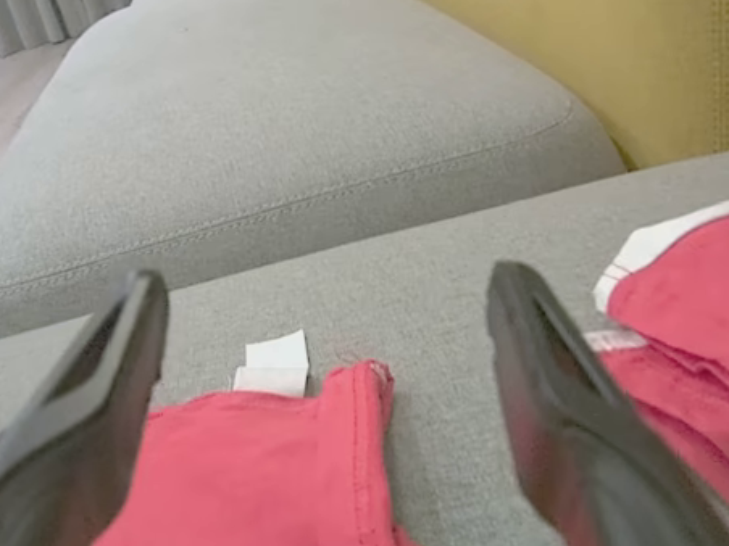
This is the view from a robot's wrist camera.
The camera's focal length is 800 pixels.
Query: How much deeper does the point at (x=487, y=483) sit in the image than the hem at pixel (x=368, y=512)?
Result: Relative to the hem at pixel (x=368, y=512), the point at (x=487, y=483) is further back by 0.036 meters.
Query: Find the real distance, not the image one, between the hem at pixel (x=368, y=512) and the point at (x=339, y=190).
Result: The Euclidean distance from the hem at pixel (x=368, y=512) to the point at (x=339, y=190) measures 0.392 meters.
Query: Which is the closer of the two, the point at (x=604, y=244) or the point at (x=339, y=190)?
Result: Between the point at (x=604, y=244) and the point at (x=339, y=190), the one more in the foreground is the point at (x=604, y=244).
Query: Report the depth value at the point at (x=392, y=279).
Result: The depth at the point at (x=392, y=279) is 0.368 meters.
